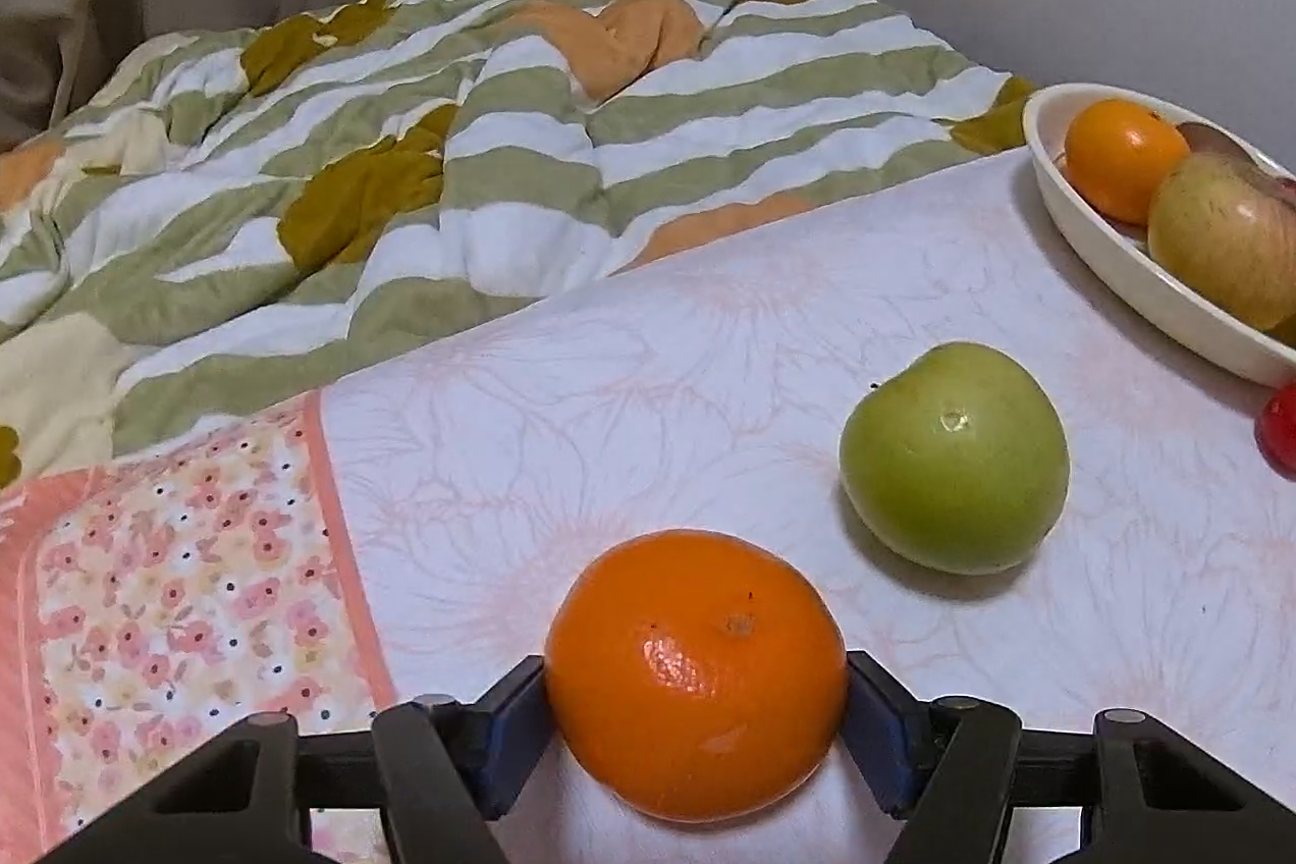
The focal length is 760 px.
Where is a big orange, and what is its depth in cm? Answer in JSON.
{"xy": [697, 660], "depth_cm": 12.2}
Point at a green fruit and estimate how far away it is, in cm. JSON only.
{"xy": [957, 448], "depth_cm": 15.6}
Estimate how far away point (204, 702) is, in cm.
15.8
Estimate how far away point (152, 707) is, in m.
0.155
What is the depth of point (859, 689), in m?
0.131
